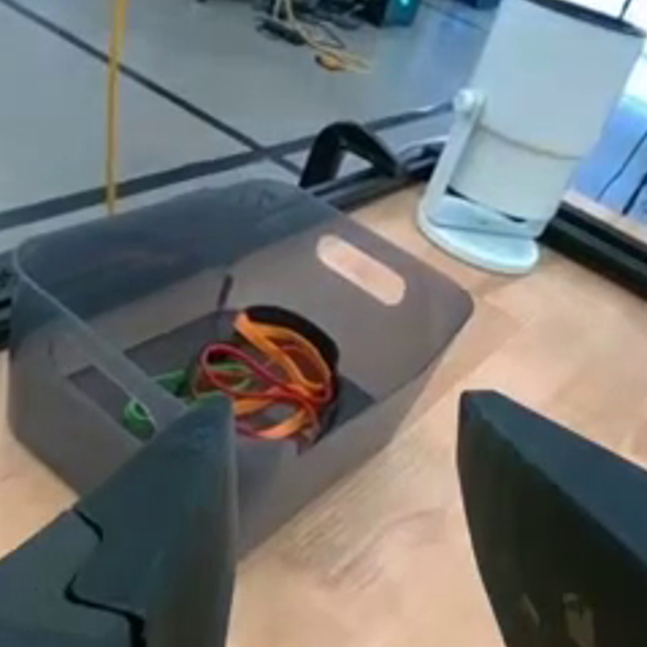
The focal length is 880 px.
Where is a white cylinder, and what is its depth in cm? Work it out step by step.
Position in the image: (559, 63)
Endpoints: (473, 81), (598, 131)
Span in the image = √((598 - 473)² + (131 - 81)²) = 135 px
Real span ≈ 9.5 cm
Depth = focal length · real span / span in the image = 880 · 9.5 / 135 = 61.9 cm
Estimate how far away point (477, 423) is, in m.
0.097
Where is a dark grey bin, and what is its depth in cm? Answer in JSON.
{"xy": [136, 280], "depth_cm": 42.8}
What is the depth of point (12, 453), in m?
0.364
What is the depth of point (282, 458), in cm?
31.2
